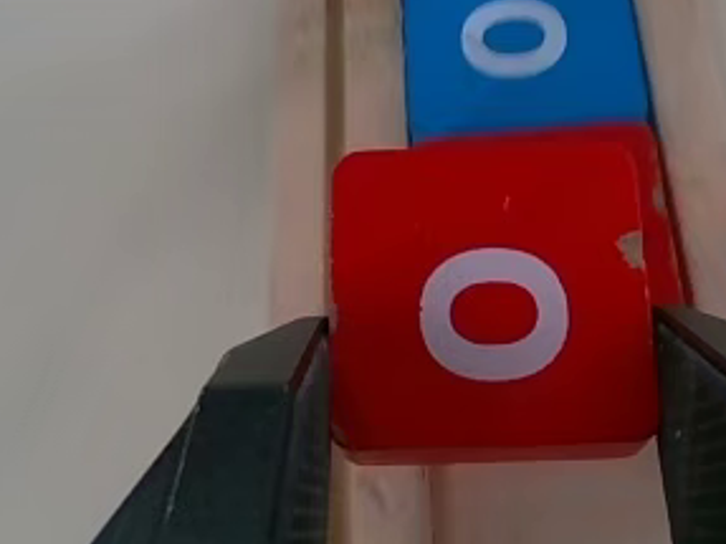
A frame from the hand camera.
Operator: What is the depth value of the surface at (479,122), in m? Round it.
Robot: 0.13 meters
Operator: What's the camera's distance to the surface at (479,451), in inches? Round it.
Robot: 4 inches
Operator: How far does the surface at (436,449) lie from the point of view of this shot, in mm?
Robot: 96 millimeters
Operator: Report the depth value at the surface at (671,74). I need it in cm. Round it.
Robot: 14 centimeters
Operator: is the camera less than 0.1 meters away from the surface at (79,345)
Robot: Nope
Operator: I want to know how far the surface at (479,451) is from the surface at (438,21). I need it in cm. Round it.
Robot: 7 centimeters
